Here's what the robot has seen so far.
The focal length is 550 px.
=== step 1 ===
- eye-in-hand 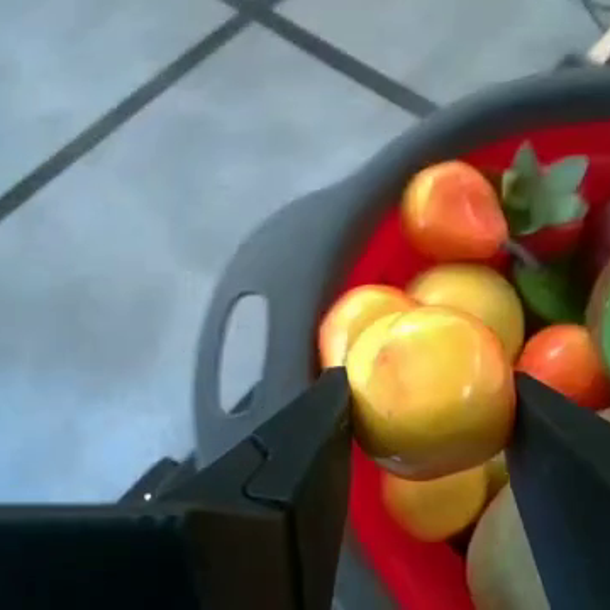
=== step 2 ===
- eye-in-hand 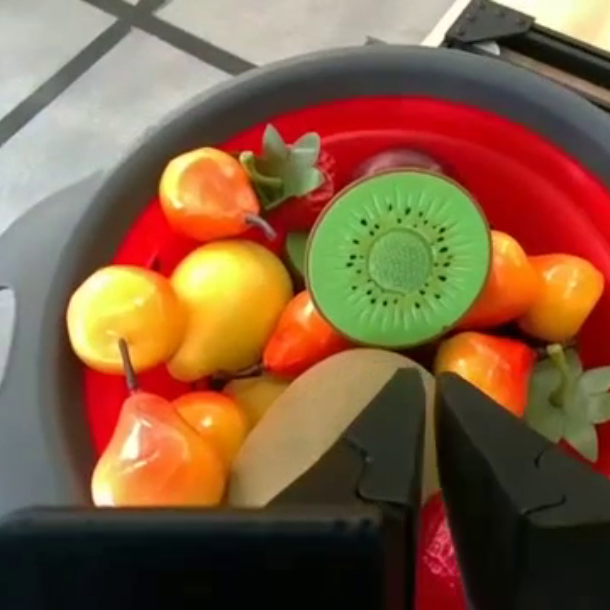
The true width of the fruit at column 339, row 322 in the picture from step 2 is 5.1 centimeters.
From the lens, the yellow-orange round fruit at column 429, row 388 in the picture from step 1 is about 9.0 centimeters away.
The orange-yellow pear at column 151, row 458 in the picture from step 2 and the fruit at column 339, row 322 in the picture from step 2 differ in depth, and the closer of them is the orange-yellow pear.
